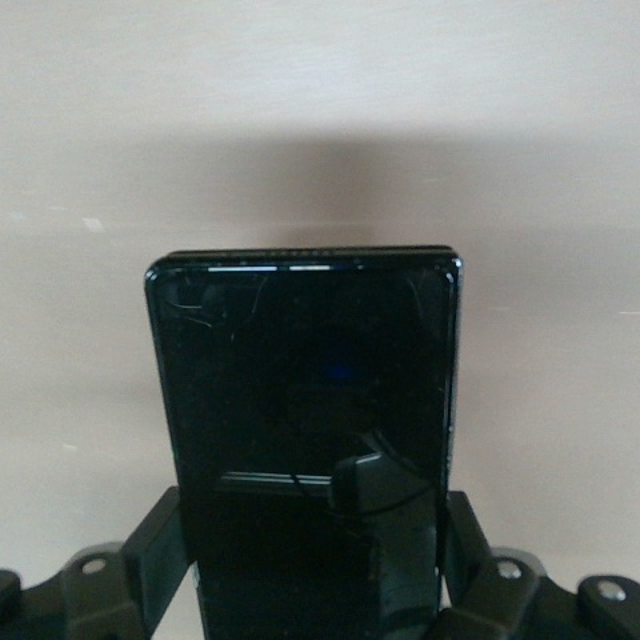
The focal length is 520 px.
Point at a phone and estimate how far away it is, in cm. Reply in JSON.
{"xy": [306, 360], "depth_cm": 12.1}
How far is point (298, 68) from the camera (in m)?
0.17
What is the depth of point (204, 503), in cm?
13.4
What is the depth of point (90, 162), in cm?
18.8
